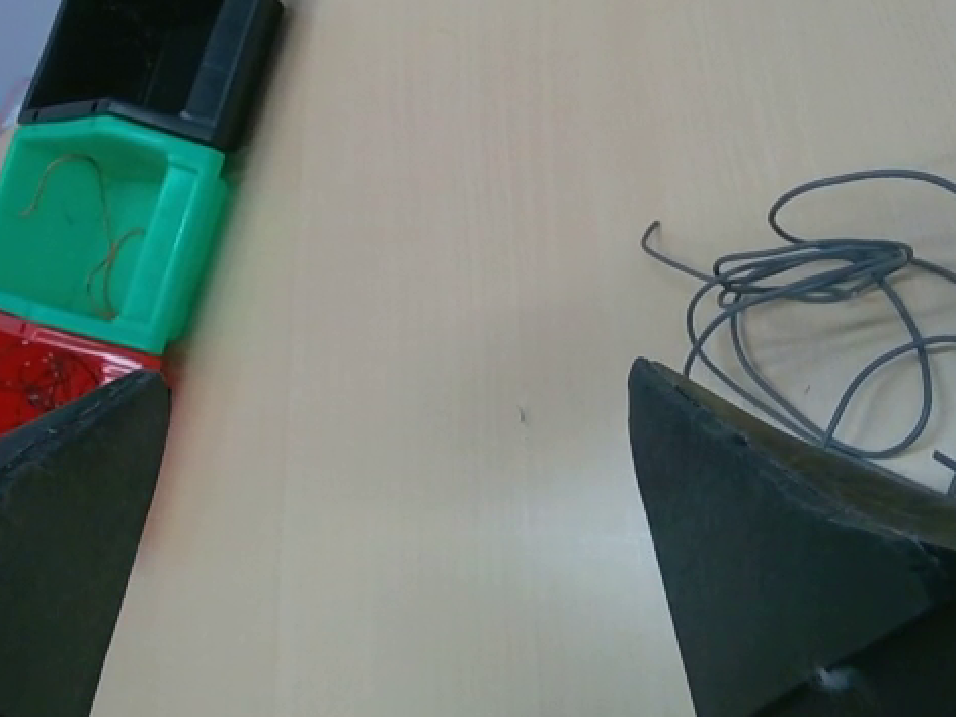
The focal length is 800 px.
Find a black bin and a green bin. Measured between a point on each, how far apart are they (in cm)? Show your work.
Black bin: pixel (169, 21), depth ≈ 57.8 cm
Green bin: pixel (92, 246), depth ≈ 57.1 cm
Difference across the image ≈ 17.2 cm
Depth difference = 57.8 - 57.1 = 0.7 cm
Straight-line distance = sqrt(difference across the image^2 + depth difference^2) = sqrt(17.2^2 + 0.7^2) = 17.2 cm
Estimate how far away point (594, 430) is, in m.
0.285
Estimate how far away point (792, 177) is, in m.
0.262
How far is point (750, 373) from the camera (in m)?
0.254
